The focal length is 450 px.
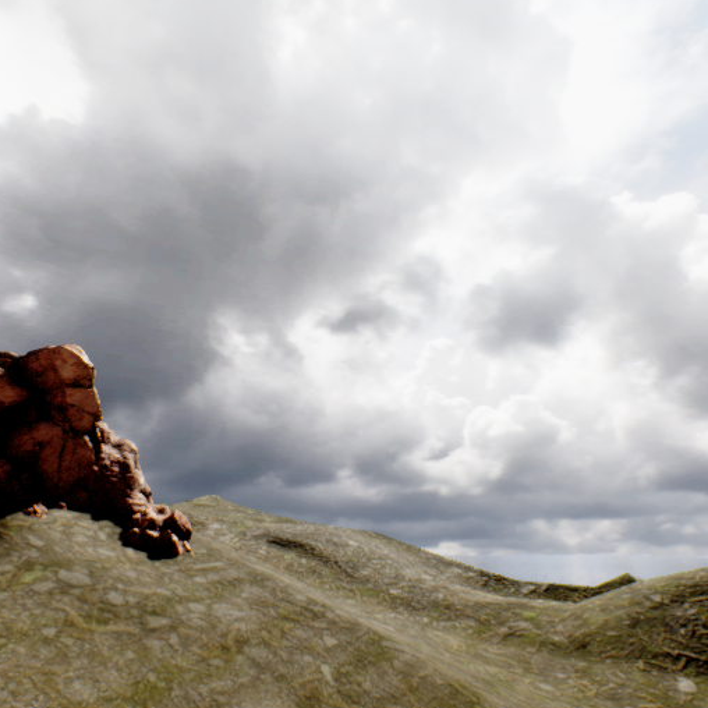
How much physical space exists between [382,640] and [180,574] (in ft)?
28.1

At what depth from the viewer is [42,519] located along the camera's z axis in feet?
61.3

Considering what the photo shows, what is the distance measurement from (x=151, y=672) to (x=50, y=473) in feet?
40.8

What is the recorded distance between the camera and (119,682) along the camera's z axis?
39.1 ft

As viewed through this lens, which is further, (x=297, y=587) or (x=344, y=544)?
(x=344, y=544)

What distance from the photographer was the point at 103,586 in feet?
51.5

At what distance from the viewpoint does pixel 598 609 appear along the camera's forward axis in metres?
31.4

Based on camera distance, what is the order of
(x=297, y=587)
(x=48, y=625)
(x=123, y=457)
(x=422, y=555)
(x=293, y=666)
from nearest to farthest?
(x=48, y=625) → (x=293, y=666) → (x=297, y=587) → (x=123, y=457) → (x=422, y=555)

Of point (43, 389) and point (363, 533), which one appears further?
point (363, 533)

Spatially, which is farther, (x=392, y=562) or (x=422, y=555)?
(x=422, y=555)

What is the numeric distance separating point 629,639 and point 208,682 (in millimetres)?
25880

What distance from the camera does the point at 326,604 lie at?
20438 millimetres

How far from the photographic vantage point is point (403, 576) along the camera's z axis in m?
40.3

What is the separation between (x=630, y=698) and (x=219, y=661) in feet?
67.0

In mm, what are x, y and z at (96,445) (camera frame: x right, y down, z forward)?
(-13867, 4890, 23428)

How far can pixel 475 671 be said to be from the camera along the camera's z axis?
21.3 metres

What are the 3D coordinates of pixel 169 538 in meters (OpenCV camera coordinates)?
(-8.67, 8.56, 20.77)

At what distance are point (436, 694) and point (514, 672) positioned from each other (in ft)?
37.5

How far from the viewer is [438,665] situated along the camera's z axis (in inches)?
712

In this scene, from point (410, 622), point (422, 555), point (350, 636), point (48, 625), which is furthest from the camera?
point (422, 555)

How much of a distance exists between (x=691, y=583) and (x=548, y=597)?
2399 cm

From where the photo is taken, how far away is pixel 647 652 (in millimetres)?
26609

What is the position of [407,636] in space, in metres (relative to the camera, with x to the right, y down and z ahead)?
(2.57, 14.16, 23.54)
